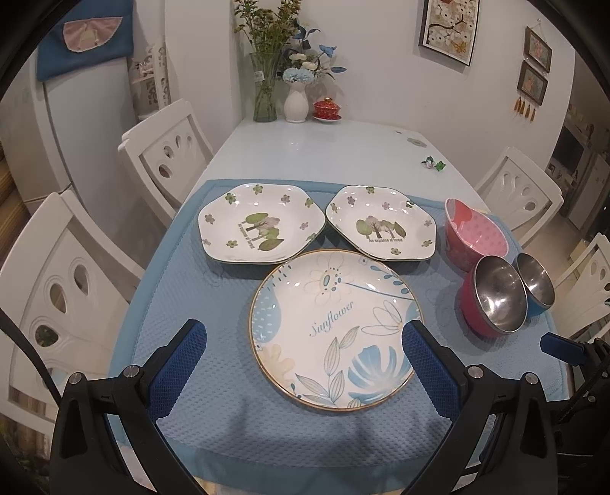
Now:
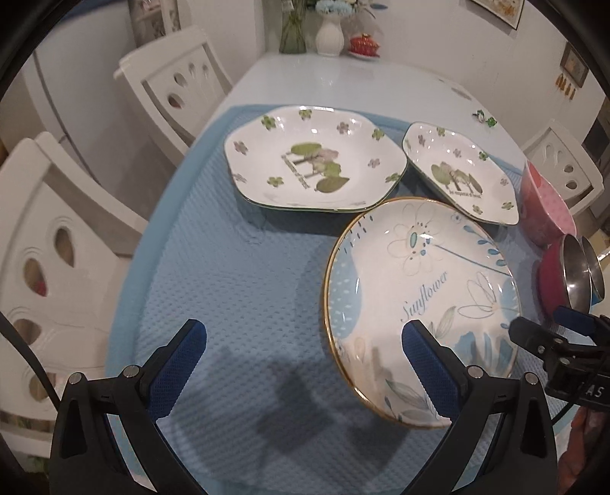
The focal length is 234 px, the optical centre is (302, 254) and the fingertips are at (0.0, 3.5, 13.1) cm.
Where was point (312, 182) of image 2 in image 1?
[256, 243]
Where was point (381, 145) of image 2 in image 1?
[310, 211]
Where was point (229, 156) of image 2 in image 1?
[200, 226]
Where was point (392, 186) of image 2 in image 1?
[308, 243]
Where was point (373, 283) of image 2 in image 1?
[290, 310]
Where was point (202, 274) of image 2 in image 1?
[179, 308]
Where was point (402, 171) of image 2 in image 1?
[318, 231]
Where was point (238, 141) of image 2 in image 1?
[208, 214]
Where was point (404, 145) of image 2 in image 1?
[328, 208]
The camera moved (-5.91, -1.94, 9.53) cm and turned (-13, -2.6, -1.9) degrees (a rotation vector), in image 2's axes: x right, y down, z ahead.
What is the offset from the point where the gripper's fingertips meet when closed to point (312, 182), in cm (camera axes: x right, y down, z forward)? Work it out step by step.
Same point in image 1: (256, 243)
Lens distortion: small
Corrected for the turn = (256, 243) rotated by (13, 2.6, 1.9) degrees = (267, 187)
Disparity in x = 267 - 312 = -45 px
Pixels from centre = 267 - 302 = -35 px
Depth = (focal length × move right - pixels from centre × move ahead) / disparity = (234 × (-5.91) - (-35) × 9.53) / (-45) = (-1382.94 - (-333.55)) / (-45) = -1049.39 / (-45) = 23.3 cm
Right of the camera ≈ 1.0 cm
Down from the camera ≈ -7.4 cm
From the fingertips = (right, down, depth) - fingertips = (1.0, -7.4, 23.3) - (0.0, 3.5, 13.1) = (1.0, -10.9, 10.2) cm
If I closed now, would that point be between the fingertips? no
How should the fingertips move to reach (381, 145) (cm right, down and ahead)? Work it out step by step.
Same point in image 1: (310, 211)
Lens distortion: too large to triangulate
Depth ≈ 23.7 cm
Right of the camera ≈ 9.1 cm
Down from the camera ≈ -12.6 cm
From the fingertips = (right, down, depth) - fingertips = (9.1, -12.6, 23.7) - (0.0, 3.5, 13.1) = (9.1, -16.1, 10.6) cm
If I closed now, would that point be between the fingertips? no
